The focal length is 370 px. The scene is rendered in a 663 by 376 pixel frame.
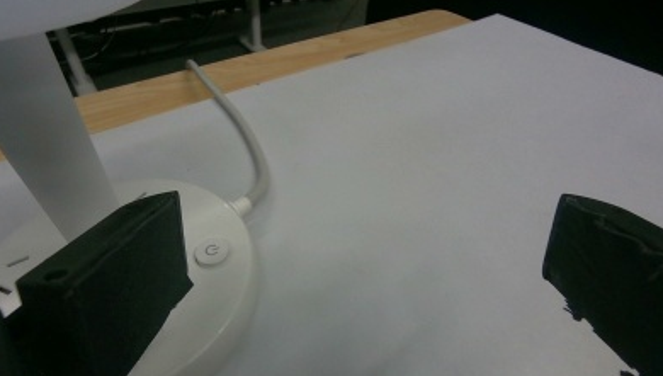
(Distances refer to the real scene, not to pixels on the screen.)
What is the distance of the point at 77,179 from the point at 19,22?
0.055 metres

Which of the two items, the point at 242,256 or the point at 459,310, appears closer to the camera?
the point at 242,256

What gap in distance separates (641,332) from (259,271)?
0.523 ft

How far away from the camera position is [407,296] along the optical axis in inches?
7.49

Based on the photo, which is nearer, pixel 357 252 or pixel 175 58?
pixel 357 252

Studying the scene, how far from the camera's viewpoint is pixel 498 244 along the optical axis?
22.2 cm

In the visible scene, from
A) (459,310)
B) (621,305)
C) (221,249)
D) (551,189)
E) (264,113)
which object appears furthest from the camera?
(264,113)

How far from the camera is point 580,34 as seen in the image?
794mm

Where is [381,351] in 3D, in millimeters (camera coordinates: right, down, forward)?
(23, 75, 169)

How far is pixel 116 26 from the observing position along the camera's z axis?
1.497 meters

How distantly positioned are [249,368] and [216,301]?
0.035 metres

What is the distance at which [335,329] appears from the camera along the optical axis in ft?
0.572

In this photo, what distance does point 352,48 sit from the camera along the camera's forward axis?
1.437 ft

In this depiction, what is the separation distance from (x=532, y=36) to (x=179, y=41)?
159.1 cm

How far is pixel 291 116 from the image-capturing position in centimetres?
29.9

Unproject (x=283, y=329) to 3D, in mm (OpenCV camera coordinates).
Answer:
(-23, 66, 172)

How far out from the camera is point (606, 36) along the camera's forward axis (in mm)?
758

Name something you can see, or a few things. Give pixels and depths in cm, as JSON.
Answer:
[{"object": "power button", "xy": [211, 250], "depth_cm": 16.5}]
